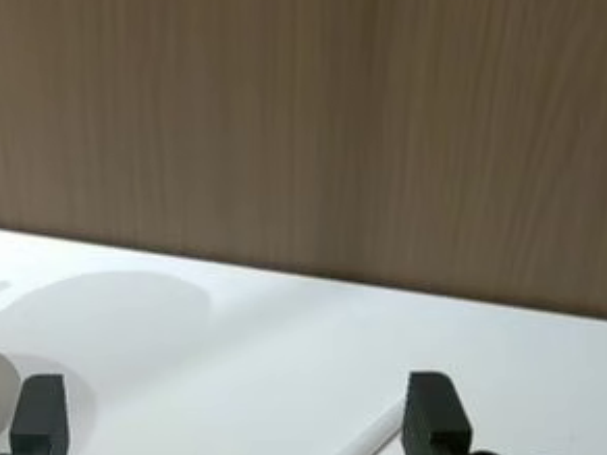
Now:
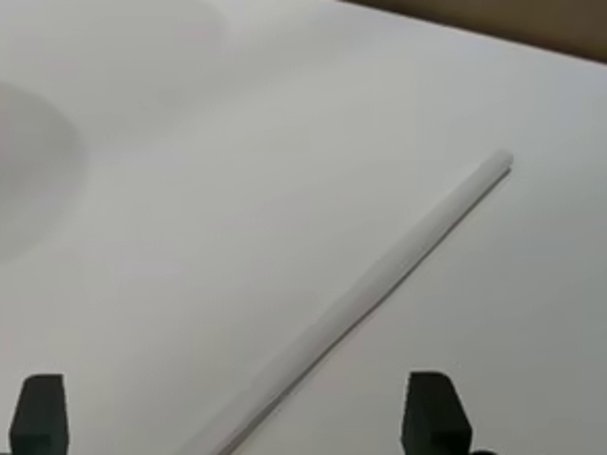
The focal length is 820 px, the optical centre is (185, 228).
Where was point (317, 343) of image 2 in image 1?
out of view
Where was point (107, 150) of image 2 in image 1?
[114, 401]
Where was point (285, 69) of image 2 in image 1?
[258, 331]
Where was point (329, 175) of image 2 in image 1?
[289, 410]
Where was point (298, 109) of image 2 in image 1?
[267, 360]
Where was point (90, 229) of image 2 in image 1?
out of view
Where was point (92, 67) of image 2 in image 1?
[106, 340]
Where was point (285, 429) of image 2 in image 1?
out of view
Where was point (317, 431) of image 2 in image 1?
out of view
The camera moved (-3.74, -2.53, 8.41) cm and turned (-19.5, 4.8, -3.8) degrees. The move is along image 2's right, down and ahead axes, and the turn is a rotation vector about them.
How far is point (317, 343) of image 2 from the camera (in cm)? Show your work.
In image 1: out of view, so can't triangulate
Depth by eye ≈ 24.1 cm
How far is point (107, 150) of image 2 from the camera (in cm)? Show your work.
In image 1: (114, 401)
Lens distortion: small
Without the rotation = (114, 401) rotated by (19.5, -4.8, 3.8) degrees = (43, 112)
Disparity in x = 43 - 107 = -64 px
Pixels from centre = 43 - 185 = -142 px
Depth = (focal length · move right - pixels from centre · move ahead) / disparity = (820 · (-3.74) - (-142) · 8.41) / (-64) = (-3066.8 - (-1194.22)) / (-64) = -1872.58 / (-64) = 29.3 cm
